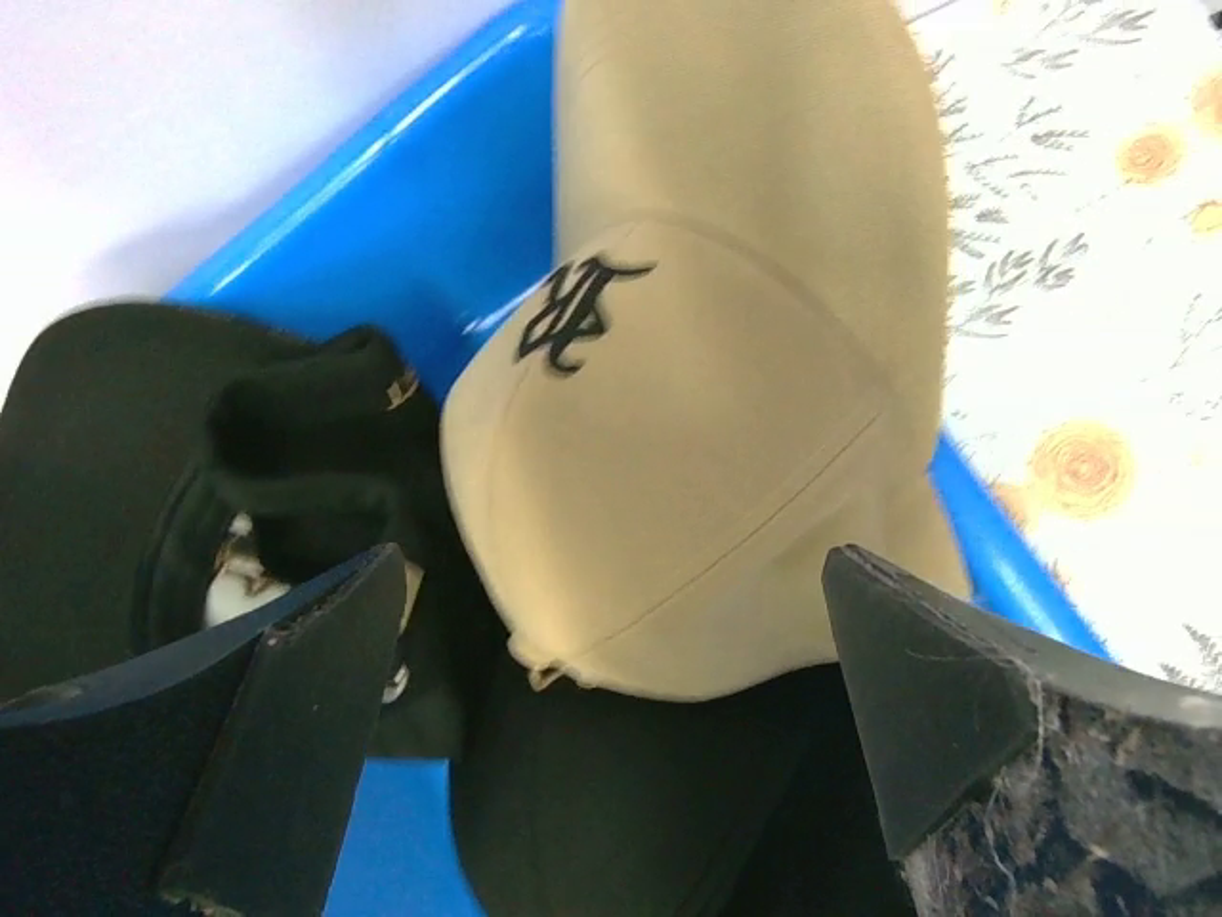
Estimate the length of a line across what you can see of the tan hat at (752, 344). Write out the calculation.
Actual size ≈ 14.8 cm
Edges: (475, 356), (945, 336)
Size in pixels = sqrt((945 - 475)^2 + (356 - 336)^2) = 470 px
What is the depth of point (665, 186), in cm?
21.1
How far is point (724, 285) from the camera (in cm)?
20.1
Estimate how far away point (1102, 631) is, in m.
0.314
